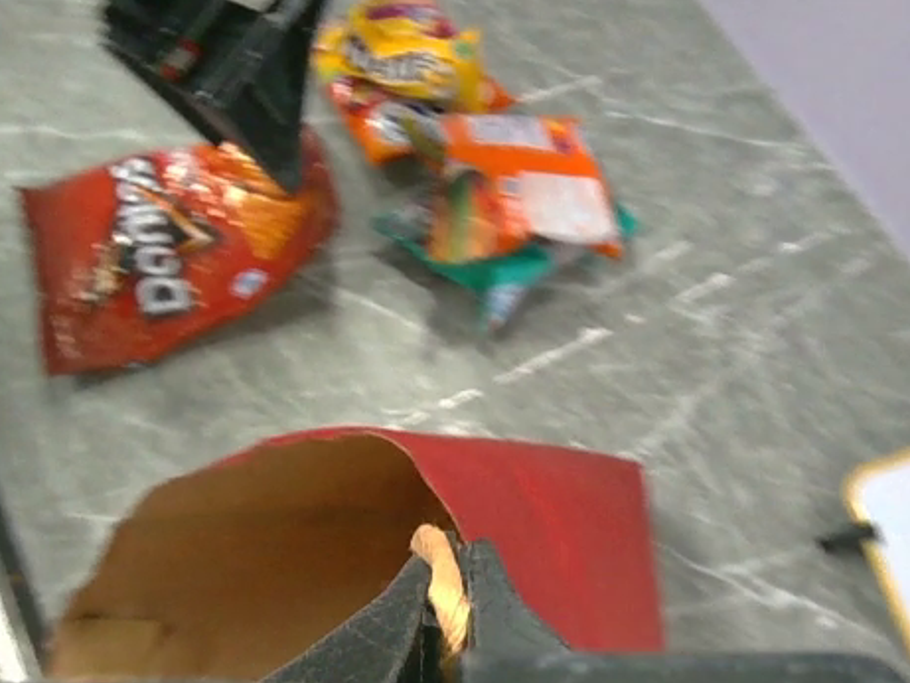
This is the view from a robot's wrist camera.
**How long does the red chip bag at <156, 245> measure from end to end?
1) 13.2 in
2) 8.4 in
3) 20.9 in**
2)

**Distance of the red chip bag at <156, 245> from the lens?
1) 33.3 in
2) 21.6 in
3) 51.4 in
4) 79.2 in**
2)

